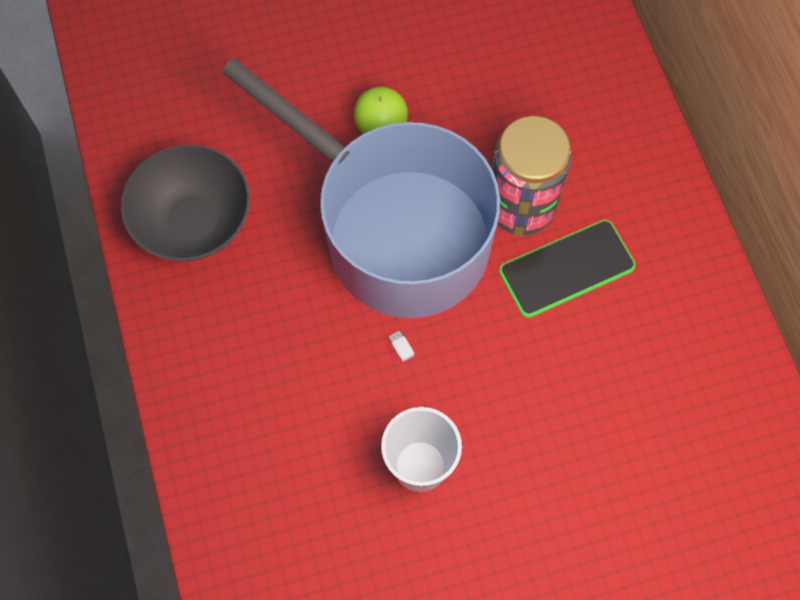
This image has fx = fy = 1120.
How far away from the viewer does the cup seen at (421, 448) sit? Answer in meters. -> 1.26
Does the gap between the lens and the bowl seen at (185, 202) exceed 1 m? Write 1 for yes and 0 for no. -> 1
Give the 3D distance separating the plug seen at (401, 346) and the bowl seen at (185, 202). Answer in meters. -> 0.32
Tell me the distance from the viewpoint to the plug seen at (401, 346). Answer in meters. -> 1.30
